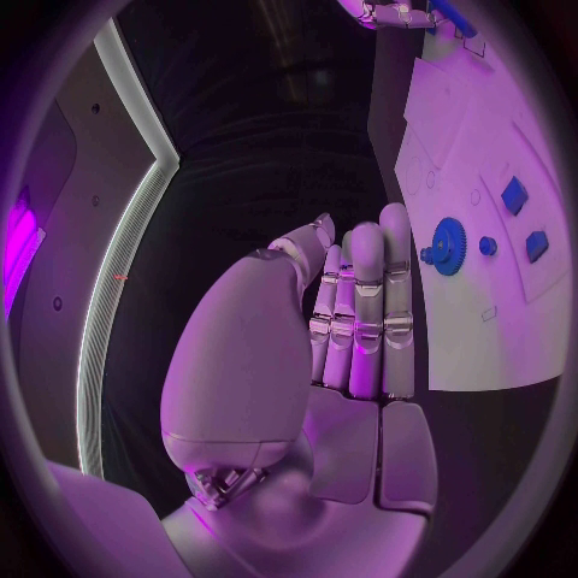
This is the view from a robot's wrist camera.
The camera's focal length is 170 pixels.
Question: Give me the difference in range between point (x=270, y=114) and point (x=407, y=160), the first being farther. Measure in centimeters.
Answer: About 71.0 centimeters

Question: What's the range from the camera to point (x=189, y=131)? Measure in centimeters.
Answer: About 114.2 centimeters

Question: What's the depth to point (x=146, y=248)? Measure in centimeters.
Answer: About 99.1 centimeters

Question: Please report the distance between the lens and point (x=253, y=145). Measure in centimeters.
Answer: About 101.6 centimeters

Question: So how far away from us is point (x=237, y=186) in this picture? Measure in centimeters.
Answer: About 93.5 centimeters

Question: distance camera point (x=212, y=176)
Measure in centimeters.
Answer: About 103.5 centimeters

